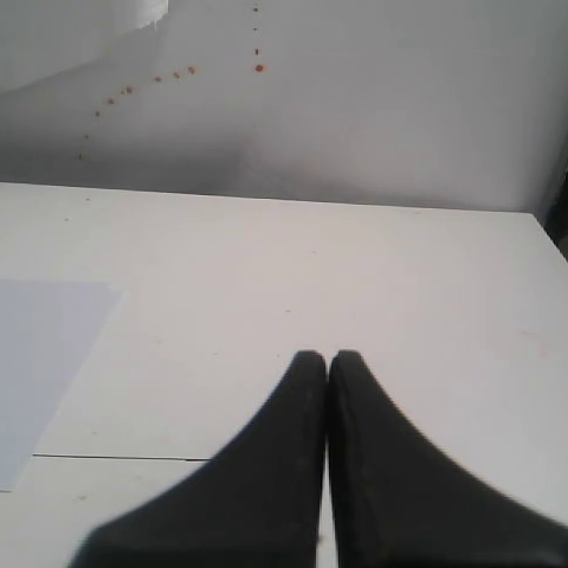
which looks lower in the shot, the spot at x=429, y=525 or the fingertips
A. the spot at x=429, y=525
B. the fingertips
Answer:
A
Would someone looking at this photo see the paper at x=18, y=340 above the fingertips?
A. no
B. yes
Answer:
B
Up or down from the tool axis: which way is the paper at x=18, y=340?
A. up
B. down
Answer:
B
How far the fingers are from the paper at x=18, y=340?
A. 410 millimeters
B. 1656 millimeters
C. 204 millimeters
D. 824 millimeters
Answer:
A
